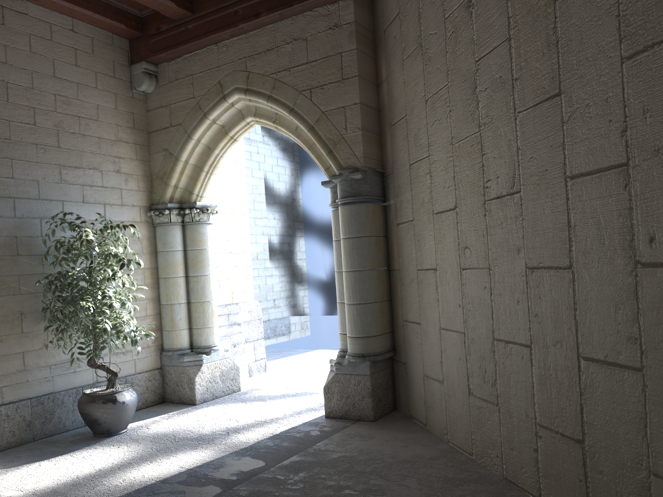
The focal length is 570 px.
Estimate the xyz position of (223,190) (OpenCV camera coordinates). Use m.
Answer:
(-1.10, -0.87, 5.86)

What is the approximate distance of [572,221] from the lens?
217 centimetres

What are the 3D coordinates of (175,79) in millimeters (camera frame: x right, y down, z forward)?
(-1324, -1654, 4855)

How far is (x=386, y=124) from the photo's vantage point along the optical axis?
4.06 meters

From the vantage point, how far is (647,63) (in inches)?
69.8

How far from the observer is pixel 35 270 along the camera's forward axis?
4.12 meters

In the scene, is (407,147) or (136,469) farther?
(407,147)

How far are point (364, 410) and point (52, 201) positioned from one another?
2757 millimetres

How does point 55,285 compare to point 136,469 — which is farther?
point 55,285

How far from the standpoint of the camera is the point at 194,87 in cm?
474

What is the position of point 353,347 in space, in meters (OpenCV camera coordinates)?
(0.16, 0.50, 4.02)

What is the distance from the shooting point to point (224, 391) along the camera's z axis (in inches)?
203

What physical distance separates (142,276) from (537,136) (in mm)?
3616

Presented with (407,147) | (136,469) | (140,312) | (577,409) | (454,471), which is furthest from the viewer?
(140,312)

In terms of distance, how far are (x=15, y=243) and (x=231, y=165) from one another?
2.47m

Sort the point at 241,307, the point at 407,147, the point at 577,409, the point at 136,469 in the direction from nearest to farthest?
the point at 577,409, the point at 136,469, the point at 407,147, the point at 241,307

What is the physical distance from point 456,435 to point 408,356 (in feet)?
2.57

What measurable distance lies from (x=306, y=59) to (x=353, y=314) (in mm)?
1874

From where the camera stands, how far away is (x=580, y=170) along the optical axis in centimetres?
211

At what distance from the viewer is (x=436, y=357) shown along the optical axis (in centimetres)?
349

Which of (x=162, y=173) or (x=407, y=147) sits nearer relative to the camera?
(x=407, y=147)

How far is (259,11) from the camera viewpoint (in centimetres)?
420

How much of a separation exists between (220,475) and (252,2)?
329cm
